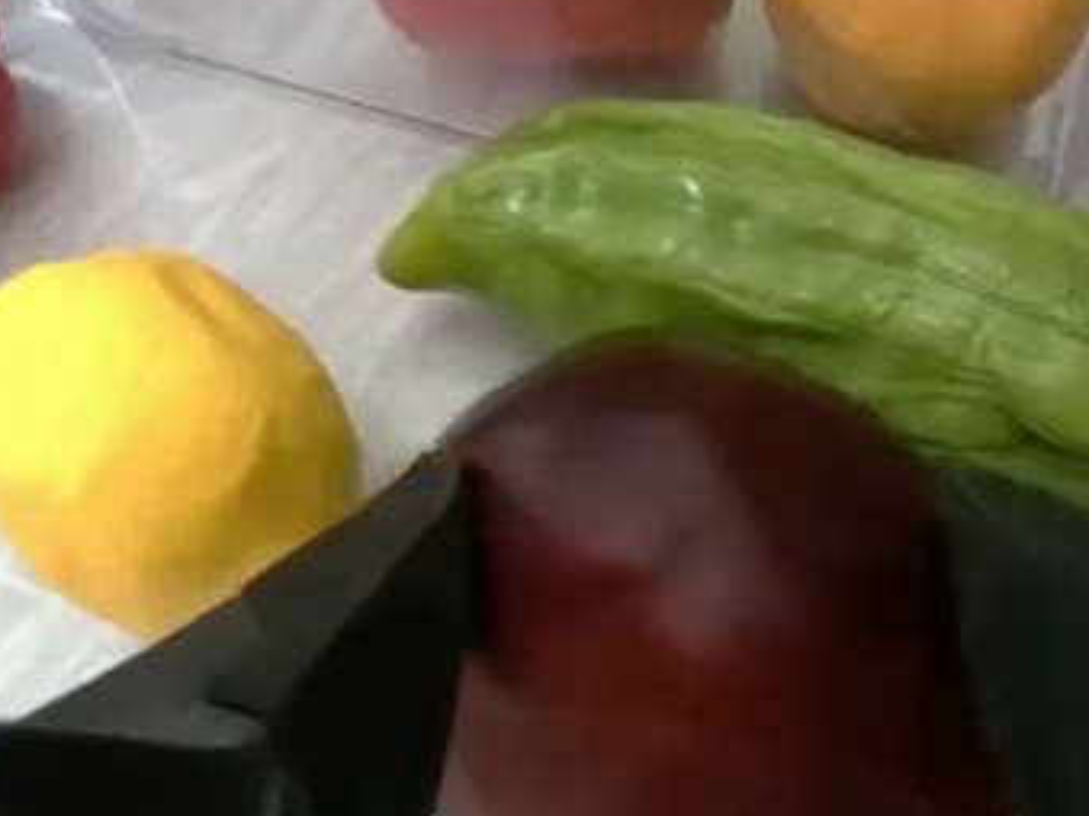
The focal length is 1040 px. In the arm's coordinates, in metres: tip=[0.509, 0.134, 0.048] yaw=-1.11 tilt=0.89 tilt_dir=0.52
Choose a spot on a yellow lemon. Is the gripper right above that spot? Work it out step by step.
Yellow lemon: pixel (152, 428)
Spot straight below the gripper: (707, 519)
Gap right in the image ~ -0.066 m
Gap up in the image ~ 0.015 m
Image right, in the arm's axes = (cos(yaw), sin(yaw)) = (cos(-1.11), sin(-1.11)) = (0.445, -0.896)
Image up, in the arm's axes = (-sin(yaw), cos(yaw)) = (0.896, 0.445)
Move = gap right * image right + gap up * image up = -0.066 * (0.445, -0.896) + 0.015 * (0.896, 0.445) = (-0.016, 0.066) m
Target = tip + move = (0.509, 0.134) + (-0.016, 0.066) = (0.493, 0.200) m
Distance to move = sqrt((-0.016)**2 + 0.066**2) = 0.068 m
Lined up (within 0.02 m)? 0.068 >= 0.02, so no
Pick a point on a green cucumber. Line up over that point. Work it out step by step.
Green cucumber: pixel (836, 290)
Spot straight below the gripper: (707, 519)
Gap right in the image ~ 0.017 m
Gap up in the image ~ 0.030 m
Image right, in the arm's axes = (cos(yaw), sin(yaw)) = (cos(-1.11), sin(-1.11)) = (0.445, -0.896)
Image up, in the arm's axes = (-sin(yaw), cos(yaw)) = (0.896, 0.445)
Move = gap right * image right + gap up * image up = 0.017 * (0.445, -0.896) + 0.030 * (0.896, 0.445) = (0.034, -0.002) m
Target = tip + move = (0.509, 0.134) + (0.034, -0.002) = (0.543, 0.132) m
Distance to move = sqrt(0.034**2 + (-0.002)**2) = 0.034 m
Lined up already (within 0.02 m)? 0.034 >= 0.02, so no
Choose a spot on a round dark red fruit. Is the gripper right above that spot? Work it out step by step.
Round dark red fruit: pixel (705, 592)
Spot straight below the gripper: (707, 519)
Gap right in the image ~ -0.001 m
Gap up in the image ~ -0.012 m
Image right, in the arm's axes = (cos(yaw), sin(yaw)) = (cos(-1.11), sin(-1.11)) = (0.445, -0.896)
Image up, in the arm's axes = (-sin(yaw), cos(yaw)) = (0.896, 0.445)
Move = gap right * image right + gap up * image up = -0.001 * (0.445, -0.896) + (-0.012) * (0.896, 0.445) = (-0.011, -0.004) m
Target = tip + move = (0.509, 0.134) + (-0.011, -0.004) = (0.498, 0.130) m
Distance to move = sqrt((-0.011)**2 + (-0.004)**2) = 0.012 m
Lined up (within 0.02 m)? 0.012 < 0.02, so yes
